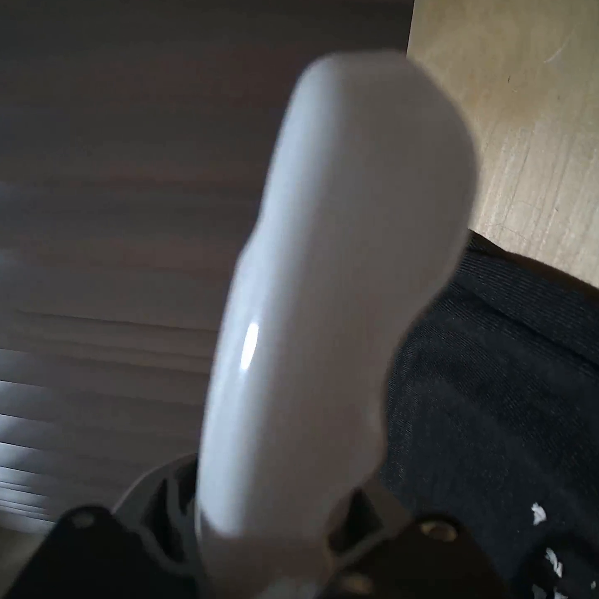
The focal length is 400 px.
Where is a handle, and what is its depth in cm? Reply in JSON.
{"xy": [355, 243], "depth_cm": 6.4}
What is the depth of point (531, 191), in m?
0.17
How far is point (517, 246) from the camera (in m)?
0.18
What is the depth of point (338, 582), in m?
0.06
